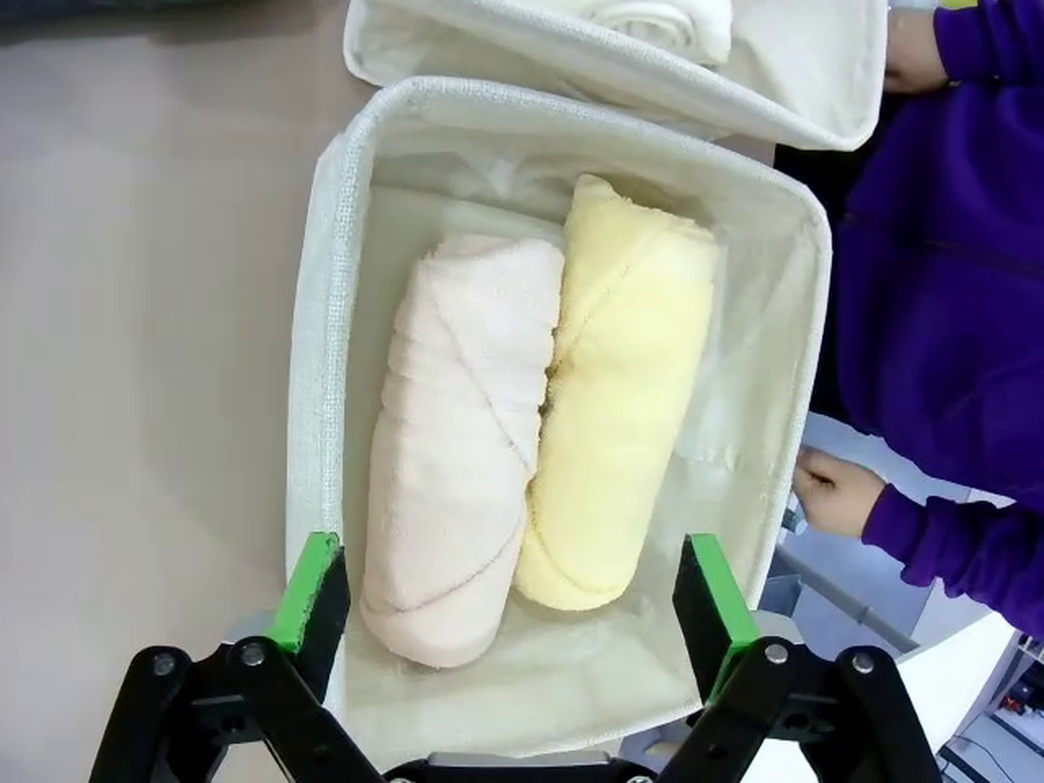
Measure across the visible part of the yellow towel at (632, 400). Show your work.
Physical size ≈ 6.9 cm
Edge pixels: (549, 388), (686, 408)
Apparent size = √((686 - 549)² + (408 - 388)²) = 138 px
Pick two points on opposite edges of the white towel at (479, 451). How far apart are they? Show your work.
Physical size ≈ 7.8 cm
Edge pixels: (375, 436), (536, 460)
Apparent size = √((536 - 375)² + (460 - 436)²) = 163 px
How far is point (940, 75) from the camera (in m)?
0.369
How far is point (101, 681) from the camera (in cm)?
27.9
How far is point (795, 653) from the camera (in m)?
0.091
